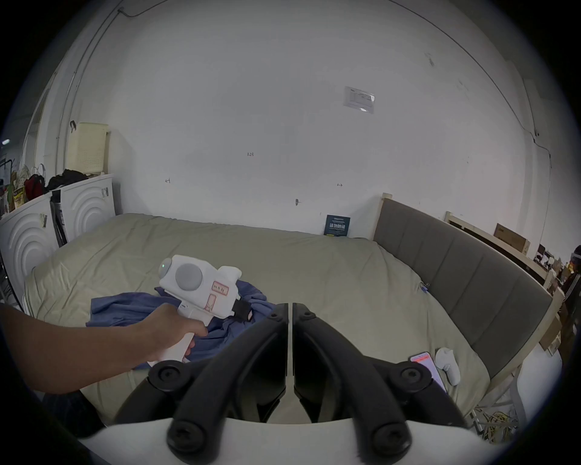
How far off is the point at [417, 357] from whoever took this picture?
About 0.300 m.

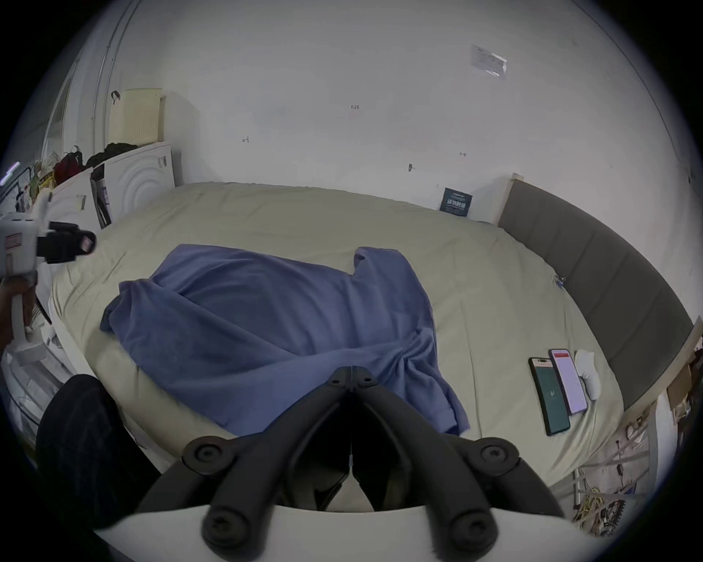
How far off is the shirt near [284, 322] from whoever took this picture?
About 0.291 m.

